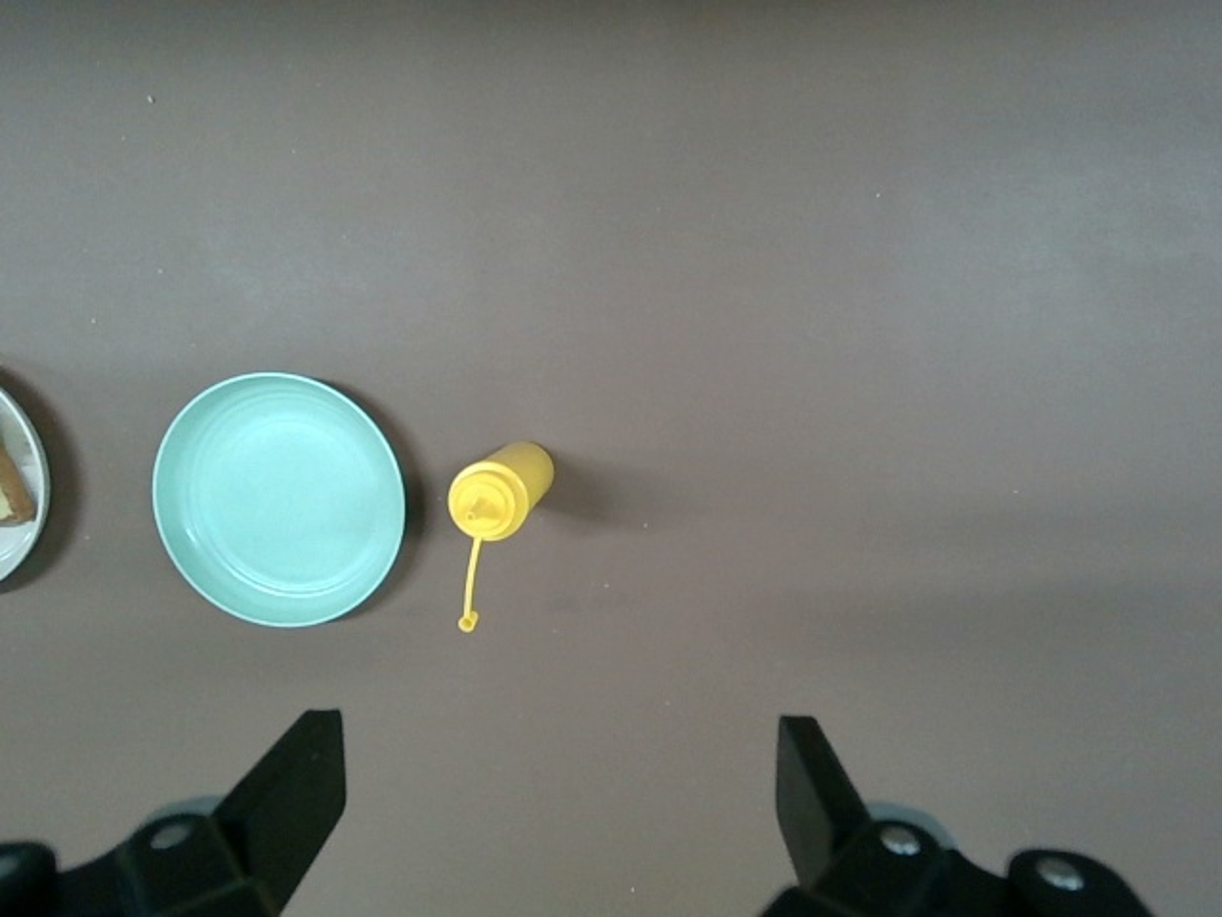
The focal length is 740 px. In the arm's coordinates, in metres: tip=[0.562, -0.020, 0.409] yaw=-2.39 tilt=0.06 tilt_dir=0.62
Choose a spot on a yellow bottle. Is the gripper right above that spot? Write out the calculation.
Yellow bottle: at (493, 491)
Where the gripper would land: (627, 481)
Offset right in the image ≈ -0.072 m
Offset up in the image ≈ 0.014 m
Image right, in the arm's axes = (cos(yaw), sin(yaw)) = (cos(-2.39), sin(-2.39)) = (-0.731, -0.683)
Image up, in the arm's axes = (-sin(yaw), cos(yaw)) = (0.683, -0.731)
Move = offset right × image right + offset up × image up = -0.072 × (-0.731, -0.683) + 0.014 × (0.683, -0.731) = (0.062, 0.039) m
Target = tip + move = (0.562, -0.020) + (0.062, 0.039) = (0.624, 0.019) m
Length of the move = √(0.062² + 0.039²) = 0.073 m
Lined up (within 0.02 m)? 0.073 ≥ 0.02, so no
